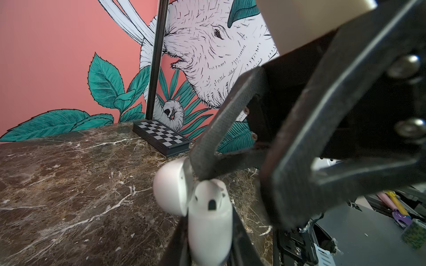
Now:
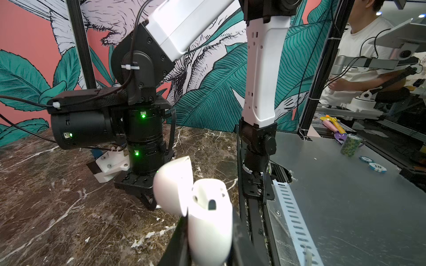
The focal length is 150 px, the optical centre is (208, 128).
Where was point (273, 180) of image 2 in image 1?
[314, 243]
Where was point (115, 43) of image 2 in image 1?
[180, 68]
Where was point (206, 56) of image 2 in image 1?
hidden
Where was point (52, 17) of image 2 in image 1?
[143, 42]
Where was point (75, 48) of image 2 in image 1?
[150, 67]
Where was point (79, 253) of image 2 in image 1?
[125, 245]
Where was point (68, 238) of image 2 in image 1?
[118, 227]
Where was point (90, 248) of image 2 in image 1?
[133, 244]
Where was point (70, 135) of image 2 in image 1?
moved
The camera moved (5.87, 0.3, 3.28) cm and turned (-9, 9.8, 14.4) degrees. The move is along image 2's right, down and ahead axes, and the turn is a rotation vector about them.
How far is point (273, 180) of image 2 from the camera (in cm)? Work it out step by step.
Same point in image 1: (314, 243)
Lens distortion: small, but non-square pixels can throw off triangulation
Estimated depth ≈ 40.4 cm
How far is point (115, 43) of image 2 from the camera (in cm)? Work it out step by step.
Same point in image 1: (180, 68)
Lens distortion: small, but non-square pixels can throw off triangulation
Estimated depth ≈ 66.4 cm
